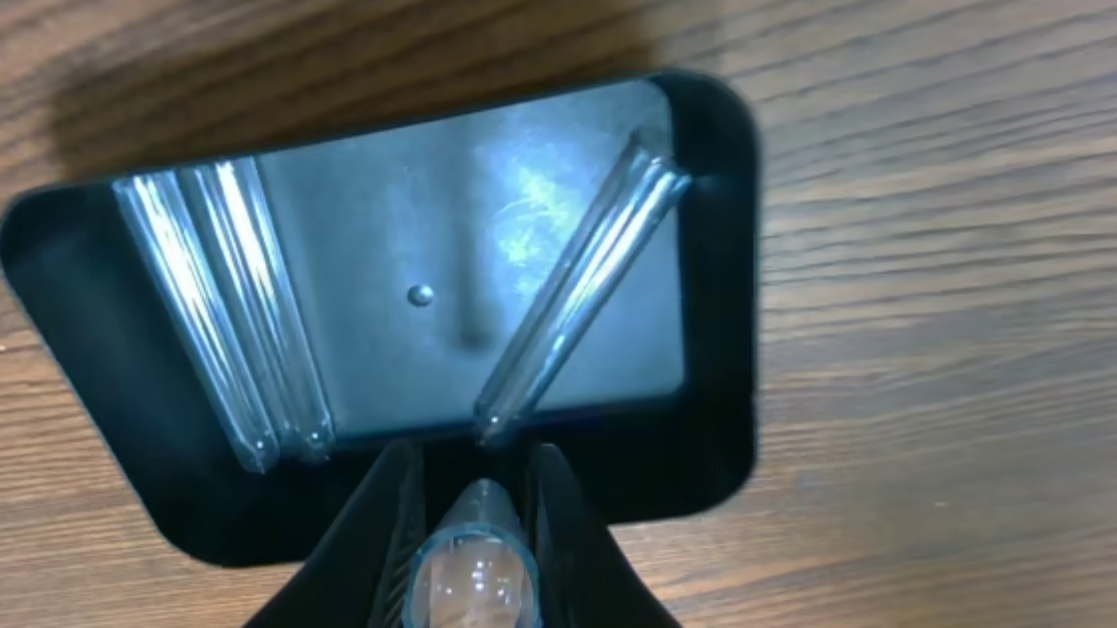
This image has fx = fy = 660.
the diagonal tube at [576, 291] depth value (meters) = 0.202
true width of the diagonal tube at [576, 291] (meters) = 0.019
